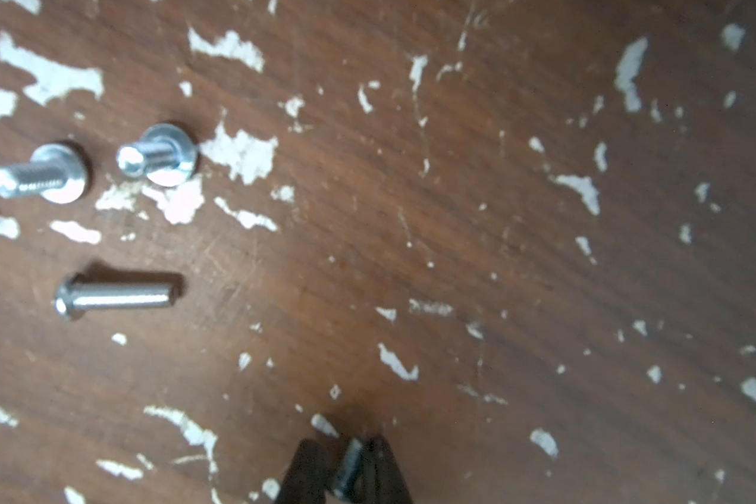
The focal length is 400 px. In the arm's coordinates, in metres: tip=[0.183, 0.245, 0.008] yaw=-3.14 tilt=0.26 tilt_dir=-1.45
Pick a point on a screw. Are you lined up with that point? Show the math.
Screw: at (55, 174)
Spot straight below the gripper: (340, 465)
Gap right in the picture ~ -0.059 m
Gap up in the picture ~ 0.064 m
Picture right, in the arm's axes = (cos(yaw), sin(yaw)) = (cos(-3.14), sin(-3.14)) = (-1.000, -0.002)
Picture up, in the arm's axes = (-sin(yaw), cos(yaw)) = (0.002, -1.000)
Move = gap right * picture right + gap up * picture up = -0.059 * (-1.000, -0.002) + 0.064 * (0.002, -1.000) = (0.059, -0.064) m
New position = tip + move = (0.183, 0.245) + (0.059, -0.064) = (0.242, 0.181) m
Length of the move = sqrt(0.059**2 + (-0.064)**2) = 0.087 m
Lined up (within 0.02 m)? 0.087 >= 0.02, so no
